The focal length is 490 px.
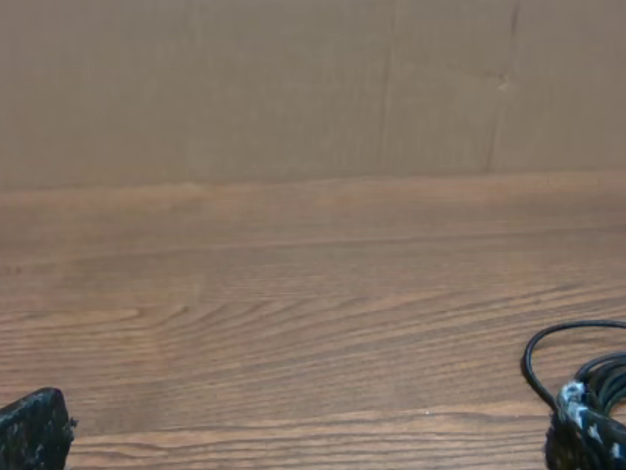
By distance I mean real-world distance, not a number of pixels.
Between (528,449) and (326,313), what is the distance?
0.170m

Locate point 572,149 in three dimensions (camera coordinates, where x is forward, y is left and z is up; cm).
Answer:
(64.3, -34.0, 11.2)

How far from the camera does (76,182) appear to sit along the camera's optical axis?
60.3 centimetres

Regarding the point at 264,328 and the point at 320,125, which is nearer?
the point at 264,328

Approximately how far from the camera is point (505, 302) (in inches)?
15.80

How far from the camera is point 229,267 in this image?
1.469ft

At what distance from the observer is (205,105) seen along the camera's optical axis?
1.884 ft

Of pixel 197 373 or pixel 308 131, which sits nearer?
pixel 197 373

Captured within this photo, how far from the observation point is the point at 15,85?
1.787ft

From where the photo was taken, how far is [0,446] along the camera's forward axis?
0.245 feet

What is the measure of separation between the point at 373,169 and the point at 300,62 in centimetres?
15.9

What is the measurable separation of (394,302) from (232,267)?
0.490 ft

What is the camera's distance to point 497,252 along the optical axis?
468 millimetres

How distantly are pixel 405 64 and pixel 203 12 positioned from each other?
0.758ft

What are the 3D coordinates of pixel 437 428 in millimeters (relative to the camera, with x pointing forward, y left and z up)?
(293, -75, -117)

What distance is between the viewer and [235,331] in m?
0.371

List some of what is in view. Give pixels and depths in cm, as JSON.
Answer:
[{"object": "brown cardboard wall", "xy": [282, 62], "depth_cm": 56.0}]

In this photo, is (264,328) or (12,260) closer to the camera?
(264,328)
